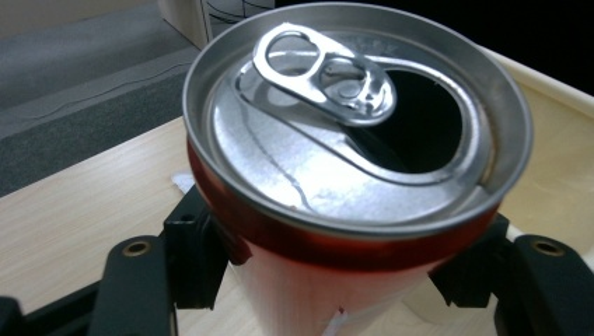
<question>Distance of point [529, 187] from the lens? Measure in millimetres.</question>
<answer>The camera is 270 mm from point [529, 187].</answer>
<question>Depth reading at point [64, 252]? Measure in millimetres.</question>
<answer>The camera is 278 mm from point [64, 252].</answer>
<question>Give me the depth of point [99, 236]. Measure in millimetres.</question>
<answer>290 mm, roughly.</answer>
